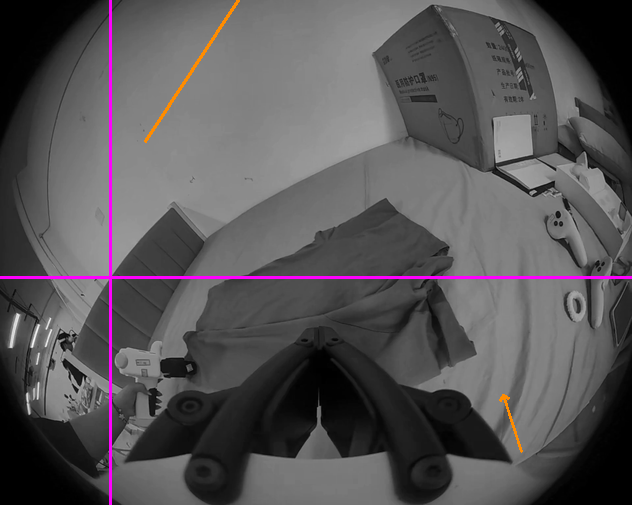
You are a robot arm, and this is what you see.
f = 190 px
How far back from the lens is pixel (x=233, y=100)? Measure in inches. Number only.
27.4

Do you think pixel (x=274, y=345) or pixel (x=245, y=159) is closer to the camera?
pixel (x=274, y=345)

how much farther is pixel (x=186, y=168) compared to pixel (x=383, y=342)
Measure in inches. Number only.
27.3

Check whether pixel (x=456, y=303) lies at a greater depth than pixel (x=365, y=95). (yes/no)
no

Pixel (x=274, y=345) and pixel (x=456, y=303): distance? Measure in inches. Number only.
12.4

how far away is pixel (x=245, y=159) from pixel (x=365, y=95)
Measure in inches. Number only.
28.9

